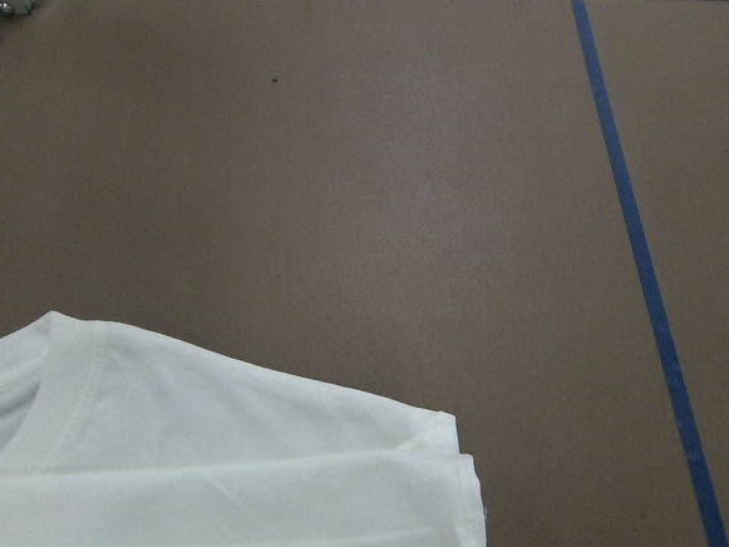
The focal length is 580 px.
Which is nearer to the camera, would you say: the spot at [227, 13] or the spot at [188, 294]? the spot at [188, 294]
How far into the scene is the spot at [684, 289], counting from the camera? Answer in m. 0.330 meters
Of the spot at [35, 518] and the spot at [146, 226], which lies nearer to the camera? the spot at [35, 518]
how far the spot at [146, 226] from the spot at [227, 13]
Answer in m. 0.171 meters
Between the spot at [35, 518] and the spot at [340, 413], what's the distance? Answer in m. 0.144 meters
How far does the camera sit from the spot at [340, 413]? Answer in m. 0.284 meters
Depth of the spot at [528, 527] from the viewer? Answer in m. 0.272 meters
